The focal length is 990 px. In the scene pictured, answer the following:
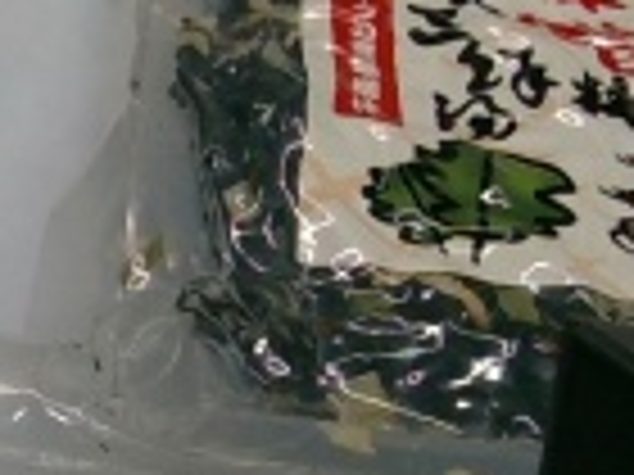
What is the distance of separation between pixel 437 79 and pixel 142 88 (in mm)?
60

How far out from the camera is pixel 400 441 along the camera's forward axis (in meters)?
0.15

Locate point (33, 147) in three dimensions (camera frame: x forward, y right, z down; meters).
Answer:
(0.204, -0.060, -0.020)

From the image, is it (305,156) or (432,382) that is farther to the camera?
(305,156)

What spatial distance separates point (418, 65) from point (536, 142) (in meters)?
0.03

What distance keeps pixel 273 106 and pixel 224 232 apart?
0.04 m

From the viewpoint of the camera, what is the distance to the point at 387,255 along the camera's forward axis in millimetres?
173

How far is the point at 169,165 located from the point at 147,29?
51 millimetres

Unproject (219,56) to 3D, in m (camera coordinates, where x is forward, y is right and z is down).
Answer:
(0.209, -0.021, -0.038)

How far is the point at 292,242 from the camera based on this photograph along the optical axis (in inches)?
6.77

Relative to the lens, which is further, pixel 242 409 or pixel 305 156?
pixel 305 156

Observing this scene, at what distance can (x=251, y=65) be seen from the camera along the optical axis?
0.679ft

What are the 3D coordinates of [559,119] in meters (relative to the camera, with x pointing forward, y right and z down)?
(0.208, 0.045, -0.022)

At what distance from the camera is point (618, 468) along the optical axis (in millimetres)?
93

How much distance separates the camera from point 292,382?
0.15 meters

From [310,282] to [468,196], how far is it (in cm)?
3.7

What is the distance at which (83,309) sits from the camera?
0.18 metres

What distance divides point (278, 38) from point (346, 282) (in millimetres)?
70

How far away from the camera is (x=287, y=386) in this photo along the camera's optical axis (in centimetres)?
15.3

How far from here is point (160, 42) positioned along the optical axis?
0.715 ft
